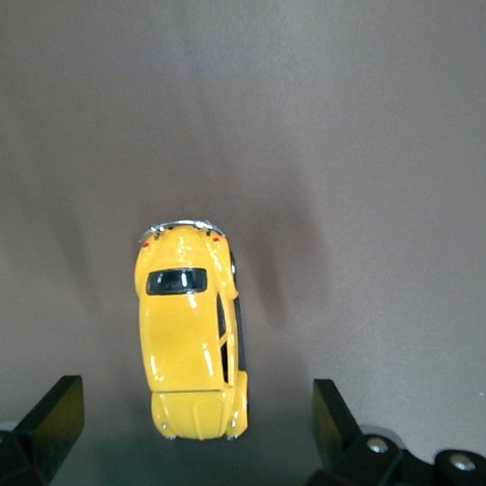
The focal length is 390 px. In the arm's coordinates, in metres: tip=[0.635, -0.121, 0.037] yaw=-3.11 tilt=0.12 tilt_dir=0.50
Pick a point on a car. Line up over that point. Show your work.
Car: at (192, 339)
Going straight down, the gripper lands at: (202, 383)
Error right in the image ≈ -0.003 m
Error up in the image ≈ 0.019 m
Image right, in the arm's axes = (cos(yaw), sin(yaw)) = (cos(-3.11), sin(-3.11)) = (-1.000, -0.032)
Image up, in the arm's axes = (-sin(yaw), cos(yaw)) = (0.032, -1.000)
Move = error right * image right + error up * image up = -0.003 * (-1.000, -0.032) + 0.019 * (0.032, -1.000) = (0.004, -0.019) m
New position = tip + move = (0.635, -0.121) + (0.004, -0.019) = (0.639, -0.140) m
Length of the move = sqrt(0.004^2 + (-0.019)^2) = 0.019 m
Lined up already (within 0.02 m)? 0.019 < 0.02, so yes
